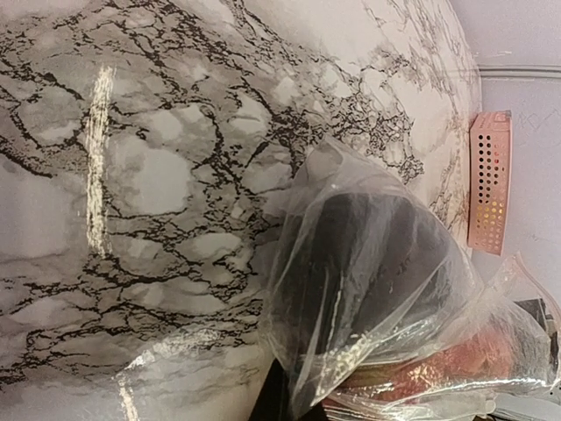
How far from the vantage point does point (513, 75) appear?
0.58 meters

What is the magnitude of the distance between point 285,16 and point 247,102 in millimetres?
50

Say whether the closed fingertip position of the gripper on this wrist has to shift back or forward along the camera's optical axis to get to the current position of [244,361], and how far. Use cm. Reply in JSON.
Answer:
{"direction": "forward", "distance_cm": 3.2}

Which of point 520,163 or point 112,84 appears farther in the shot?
point 520,163

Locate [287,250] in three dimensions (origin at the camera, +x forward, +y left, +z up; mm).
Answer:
(123, -1, -14)

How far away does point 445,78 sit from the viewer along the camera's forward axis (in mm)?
323

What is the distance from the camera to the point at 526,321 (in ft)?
0.72

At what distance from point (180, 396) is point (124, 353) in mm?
35

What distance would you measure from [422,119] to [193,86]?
23.5cm

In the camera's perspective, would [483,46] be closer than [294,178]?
No

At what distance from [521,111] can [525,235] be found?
0.34 metres

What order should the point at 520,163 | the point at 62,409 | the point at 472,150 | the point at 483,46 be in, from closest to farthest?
1. the point at 62,409
2. the point at 472,150
3. the point at 483,46
4. the point at 520,163

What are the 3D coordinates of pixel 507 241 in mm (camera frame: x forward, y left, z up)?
(659, -611, -70)

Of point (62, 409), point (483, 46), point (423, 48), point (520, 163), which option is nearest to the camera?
point (62, 409)

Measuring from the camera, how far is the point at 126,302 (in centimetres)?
8.3

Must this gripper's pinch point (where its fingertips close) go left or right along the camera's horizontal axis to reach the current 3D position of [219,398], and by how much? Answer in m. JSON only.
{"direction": "left", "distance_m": 0.032}

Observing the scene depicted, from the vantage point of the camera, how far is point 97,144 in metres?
0.07

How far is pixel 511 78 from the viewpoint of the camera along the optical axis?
599mm

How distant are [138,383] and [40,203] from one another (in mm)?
70

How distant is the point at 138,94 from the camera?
7.7 centimetres

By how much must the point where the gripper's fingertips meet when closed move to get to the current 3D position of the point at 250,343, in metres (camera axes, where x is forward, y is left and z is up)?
(0.033, 0.017, -0.005)

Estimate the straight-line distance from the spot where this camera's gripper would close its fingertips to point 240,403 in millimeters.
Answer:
57

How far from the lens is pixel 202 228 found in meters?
0.10

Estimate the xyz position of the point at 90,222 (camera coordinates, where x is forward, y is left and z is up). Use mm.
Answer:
(73, 56, -2)

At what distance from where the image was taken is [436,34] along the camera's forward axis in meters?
0.29

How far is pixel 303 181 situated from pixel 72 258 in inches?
3.88

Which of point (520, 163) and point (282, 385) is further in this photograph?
point (520, 163)
